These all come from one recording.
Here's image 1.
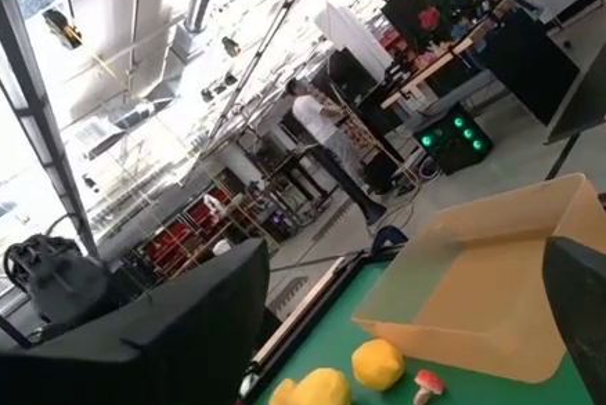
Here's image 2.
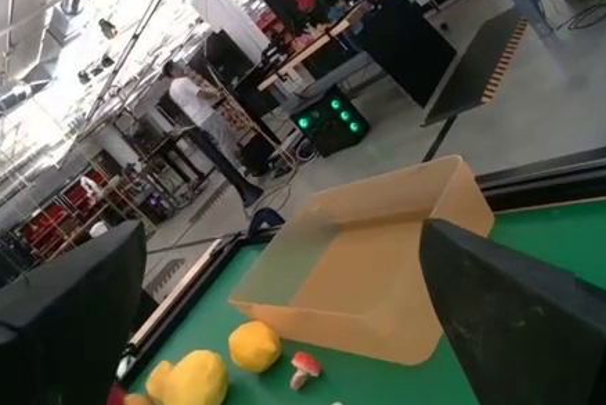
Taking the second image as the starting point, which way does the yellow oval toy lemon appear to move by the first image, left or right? Right.
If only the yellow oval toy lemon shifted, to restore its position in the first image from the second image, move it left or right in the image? Right.
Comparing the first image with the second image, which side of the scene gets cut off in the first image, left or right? Right.
